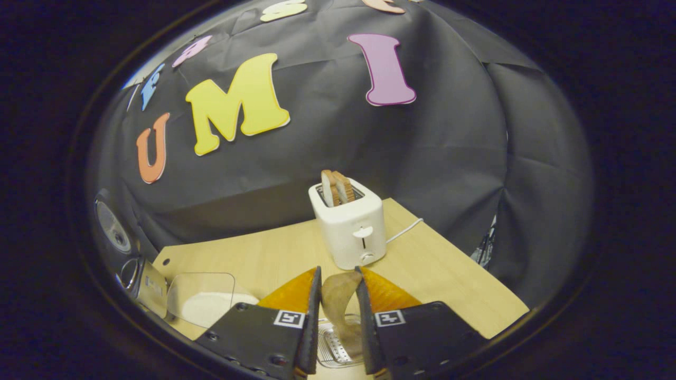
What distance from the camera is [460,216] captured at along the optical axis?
48.4 cm

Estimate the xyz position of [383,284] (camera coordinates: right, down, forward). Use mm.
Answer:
(34, 62, 107)

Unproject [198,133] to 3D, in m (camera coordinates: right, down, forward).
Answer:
(-0.459, -0.275, 0.394)

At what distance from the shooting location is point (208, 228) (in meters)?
0.556

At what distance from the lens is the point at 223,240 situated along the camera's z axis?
0.541m

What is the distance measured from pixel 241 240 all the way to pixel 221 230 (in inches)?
5.13

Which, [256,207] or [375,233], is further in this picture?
[256,207]

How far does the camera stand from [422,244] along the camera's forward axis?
1.213 ft

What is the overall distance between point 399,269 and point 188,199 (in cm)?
74.0

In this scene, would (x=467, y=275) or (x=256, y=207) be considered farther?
(x=256, y=207)

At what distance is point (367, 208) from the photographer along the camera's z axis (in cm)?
30.6

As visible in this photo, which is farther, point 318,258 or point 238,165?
point 238,165

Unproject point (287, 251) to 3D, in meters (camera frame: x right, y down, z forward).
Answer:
(-0.128, 0.140, 0.443)

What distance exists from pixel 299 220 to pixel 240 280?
298 millimetres

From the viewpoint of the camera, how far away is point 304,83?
35.5 cm

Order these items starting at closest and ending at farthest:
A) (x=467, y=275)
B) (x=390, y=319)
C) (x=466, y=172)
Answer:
(x=390, y=319) < (x=467, y=275) < (x=466, y=172)

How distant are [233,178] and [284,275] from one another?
0.368 meters

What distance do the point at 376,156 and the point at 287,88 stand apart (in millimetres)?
350

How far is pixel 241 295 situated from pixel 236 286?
0.231ft

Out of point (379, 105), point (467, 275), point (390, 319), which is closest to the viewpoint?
point (390, 319)

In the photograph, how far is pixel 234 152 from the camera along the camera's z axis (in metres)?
0.441

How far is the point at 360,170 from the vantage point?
1.684ft

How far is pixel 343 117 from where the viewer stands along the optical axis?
41.1 centimetres
